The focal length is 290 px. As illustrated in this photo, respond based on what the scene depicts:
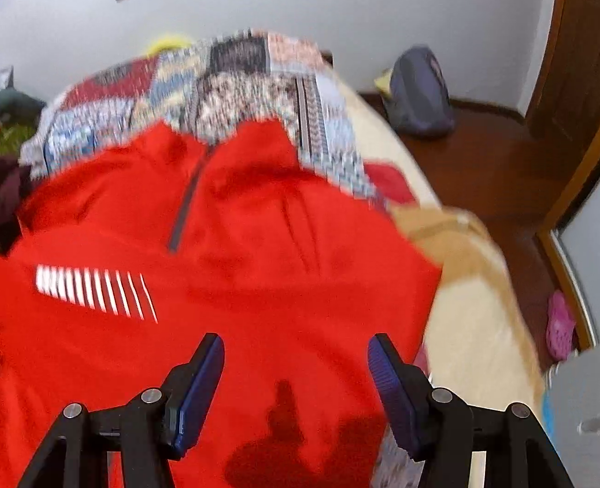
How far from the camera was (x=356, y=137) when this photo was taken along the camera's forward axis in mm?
409

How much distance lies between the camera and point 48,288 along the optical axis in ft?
0.685

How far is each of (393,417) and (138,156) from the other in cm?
36.4

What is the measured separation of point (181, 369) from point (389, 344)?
0.075 metres

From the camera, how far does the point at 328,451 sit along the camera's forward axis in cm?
13.9

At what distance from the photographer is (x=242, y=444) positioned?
14.6 centimetres

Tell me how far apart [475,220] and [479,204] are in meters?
0.824

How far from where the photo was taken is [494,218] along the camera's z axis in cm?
89.8

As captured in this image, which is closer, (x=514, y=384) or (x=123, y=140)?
(x=514, y=384)

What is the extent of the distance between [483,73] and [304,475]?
189.8cm

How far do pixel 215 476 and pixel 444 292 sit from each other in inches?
8.62

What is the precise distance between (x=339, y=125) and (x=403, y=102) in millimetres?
948

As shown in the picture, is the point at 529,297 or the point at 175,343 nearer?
the point at 175,343

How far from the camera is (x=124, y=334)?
19.7cm

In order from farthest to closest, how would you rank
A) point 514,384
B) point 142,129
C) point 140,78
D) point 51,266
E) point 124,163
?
point 140,78
point 142,129
point 124,163
point 51,266
point 514,384

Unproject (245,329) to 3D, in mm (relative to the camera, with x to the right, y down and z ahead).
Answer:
(-41, 64, 206)

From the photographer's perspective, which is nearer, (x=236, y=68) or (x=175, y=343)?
(x=175, y=343)

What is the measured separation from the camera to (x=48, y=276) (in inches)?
8.56

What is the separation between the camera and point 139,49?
0.994 m

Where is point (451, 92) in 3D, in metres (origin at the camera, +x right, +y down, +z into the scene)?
(0.883, -0.908, 1.329)

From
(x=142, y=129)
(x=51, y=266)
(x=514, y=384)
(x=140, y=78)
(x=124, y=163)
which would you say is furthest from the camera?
(x=140, y=78)

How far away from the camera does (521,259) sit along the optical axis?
781mm

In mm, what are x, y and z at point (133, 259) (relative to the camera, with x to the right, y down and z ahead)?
(-160, 12, 242)
